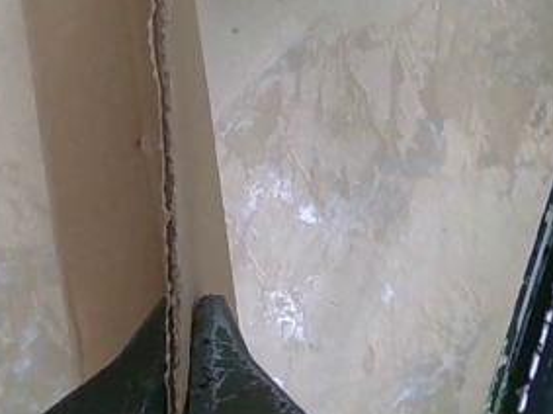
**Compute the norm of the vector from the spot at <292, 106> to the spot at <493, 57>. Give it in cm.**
approximately 12.4 cm

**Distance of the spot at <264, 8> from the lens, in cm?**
approximately 34.4 cm

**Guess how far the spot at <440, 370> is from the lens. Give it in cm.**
approximately 36.4 cm

